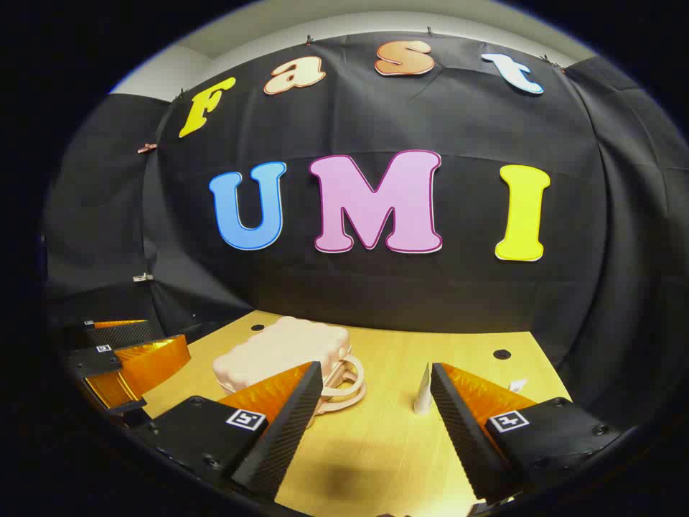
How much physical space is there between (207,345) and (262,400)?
0.79 metres

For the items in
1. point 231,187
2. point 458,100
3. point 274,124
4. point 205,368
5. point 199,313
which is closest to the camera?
point 458,100

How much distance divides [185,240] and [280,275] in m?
0.50

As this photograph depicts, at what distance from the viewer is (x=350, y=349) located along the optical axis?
0.54 metres

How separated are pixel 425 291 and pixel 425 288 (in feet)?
0.04

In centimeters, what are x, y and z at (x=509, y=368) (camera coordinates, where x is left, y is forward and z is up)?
(-42.6, 42.4, -33.0)

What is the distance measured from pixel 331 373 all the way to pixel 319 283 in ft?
1.16

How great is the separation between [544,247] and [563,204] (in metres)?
0.16

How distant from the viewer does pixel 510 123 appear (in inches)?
16.05

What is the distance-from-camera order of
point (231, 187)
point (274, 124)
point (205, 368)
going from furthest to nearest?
point (231, 187), point (274, 124), point (205, 368)

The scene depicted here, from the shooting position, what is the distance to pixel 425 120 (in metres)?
0.48

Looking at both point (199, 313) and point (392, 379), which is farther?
point (199, 313)

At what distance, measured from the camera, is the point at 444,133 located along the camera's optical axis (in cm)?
48.0

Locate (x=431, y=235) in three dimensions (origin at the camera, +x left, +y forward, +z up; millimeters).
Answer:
(-223, 560, 68)

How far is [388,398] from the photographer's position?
41.9 centimetres

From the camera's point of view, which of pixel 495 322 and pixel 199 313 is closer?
pixel 495 322

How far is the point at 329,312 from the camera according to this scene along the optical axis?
0.78 meters

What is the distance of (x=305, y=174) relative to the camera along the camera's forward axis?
615 millimetres

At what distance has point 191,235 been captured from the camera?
81.0 cm

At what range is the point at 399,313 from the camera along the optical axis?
0.69 meters

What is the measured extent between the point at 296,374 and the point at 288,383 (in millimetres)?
12

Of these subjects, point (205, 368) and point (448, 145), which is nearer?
point (448, 145)

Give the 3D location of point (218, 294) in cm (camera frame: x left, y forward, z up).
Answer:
(53.8, 86.1, -16.2)
